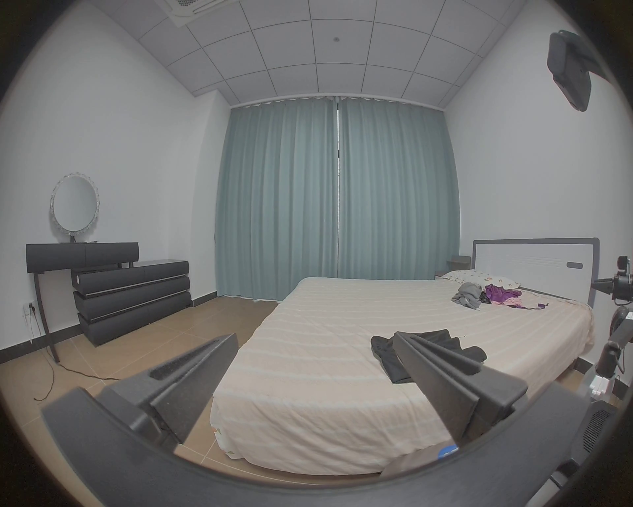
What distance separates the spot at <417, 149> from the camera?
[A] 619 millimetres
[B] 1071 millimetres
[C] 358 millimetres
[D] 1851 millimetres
D
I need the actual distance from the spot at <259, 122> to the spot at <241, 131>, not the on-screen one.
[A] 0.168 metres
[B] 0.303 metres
B
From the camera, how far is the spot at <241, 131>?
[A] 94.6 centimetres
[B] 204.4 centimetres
B
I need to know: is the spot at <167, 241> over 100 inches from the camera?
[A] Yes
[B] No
B
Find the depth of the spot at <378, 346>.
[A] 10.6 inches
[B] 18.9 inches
B
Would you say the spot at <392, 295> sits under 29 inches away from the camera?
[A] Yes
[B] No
B
